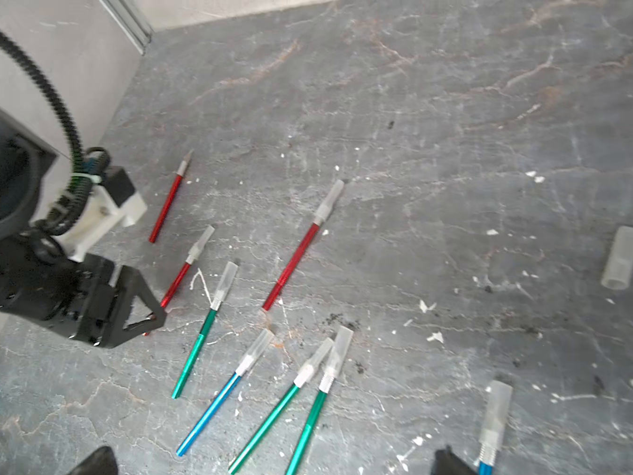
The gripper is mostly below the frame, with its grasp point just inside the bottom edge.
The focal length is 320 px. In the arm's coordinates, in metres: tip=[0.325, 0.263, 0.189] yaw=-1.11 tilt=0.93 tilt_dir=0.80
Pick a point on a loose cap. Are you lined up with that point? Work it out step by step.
Loose cap: at (621, 264)
Going straight down, the gripper lands at: (372, 440)
Error right in the picture ≈ 0.172 m
Error up in the picture ≈ 0.102 m
Picture right, in the arm's axes = (cos(yaw), sin(yaw)) = (cos(-1.11), sin(-1.11)) = (0.445, -0.896)
Picture up, in the arm's axes = (-sin(yaw), cos(yaw)) = (0.896, 0.445)
Move = error right · picture right + error up · picture up = 0.172 · (0.445, -0.896) + 0.102 · (0.896, 0.445) = (0.168, -0.109) m
Goal = tip + move = (0.325, 0.263) + (0.168, -0.109) = (0.493, 0.154) m
Distance to move = √(0.168² + (-0.109)²) = 0.200 m
Lined up (within 0.02 m)? 0.200 ≥ 0.02, so no
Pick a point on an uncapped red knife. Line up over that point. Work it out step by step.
Uncapped red knife: at (169, 201)
Going straight down, the gripper lands at: (372, 440)
Error right in the picture ≈ -0.235 m
Error up in the picture ≈ 0.265 m
Picture right, in the arm's axes = (cos(yaw), sin(yaw)) = (cos(-1.11), sin(-1.11)) = (0.445, -0.896)
Picture up, in the arm's axes = (-sin(yaw), cos(yaw)) = (0.896, 0.445)
Move = error right · picture right + error up · picture up = -0.235 · (0.445, -0.896) + 0.265 · (0.896, 0.445) = (0.133, 0.328) m
Goal = tip + move = (0.325, 0.263) + (0.133, 0.328) = (0.458, 0.591) m
Distance to move = √(0.133² + 0.328²) = 0.354 m
Lined up before moving (within 0.02 m)? 0.354 ≥ 0.02, so no
